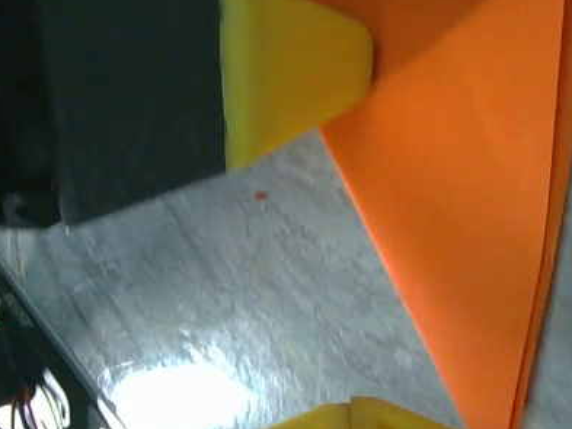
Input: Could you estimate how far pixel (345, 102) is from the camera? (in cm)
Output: around 12.1 cm
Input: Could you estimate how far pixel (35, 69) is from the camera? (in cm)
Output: around 10.5 cm
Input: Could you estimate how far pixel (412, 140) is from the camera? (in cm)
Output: around 12.0 cm
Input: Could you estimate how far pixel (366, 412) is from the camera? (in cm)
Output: around 8.5 cm
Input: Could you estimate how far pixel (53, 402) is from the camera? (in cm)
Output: around 35.4 cm
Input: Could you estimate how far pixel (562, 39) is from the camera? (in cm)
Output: around 9.1 cm
